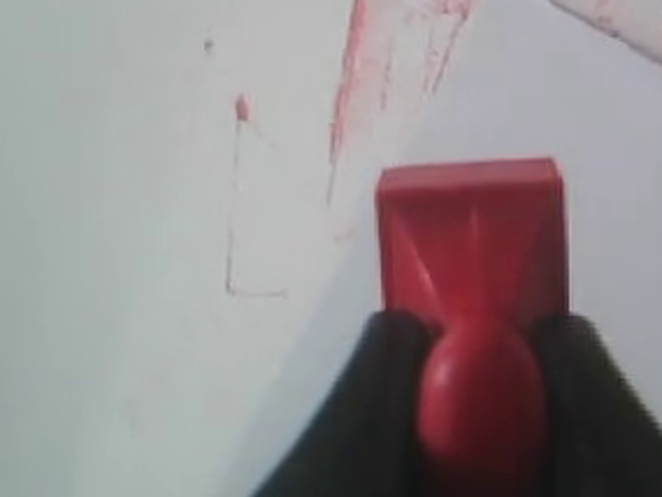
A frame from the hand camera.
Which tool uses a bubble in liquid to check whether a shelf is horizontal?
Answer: A spirit level
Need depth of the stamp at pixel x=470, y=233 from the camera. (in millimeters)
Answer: 110 millimetres
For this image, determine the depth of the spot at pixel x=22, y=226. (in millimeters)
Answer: 268 millimetres
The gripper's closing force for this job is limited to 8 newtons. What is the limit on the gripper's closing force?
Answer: 8 newtons
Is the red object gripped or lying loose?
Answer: It is gripped between two dark fingers.
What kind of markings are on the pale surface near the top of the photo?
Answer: Reddish streaks and smudges
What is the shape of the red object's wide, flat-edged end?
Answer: It is roughly rectangular.
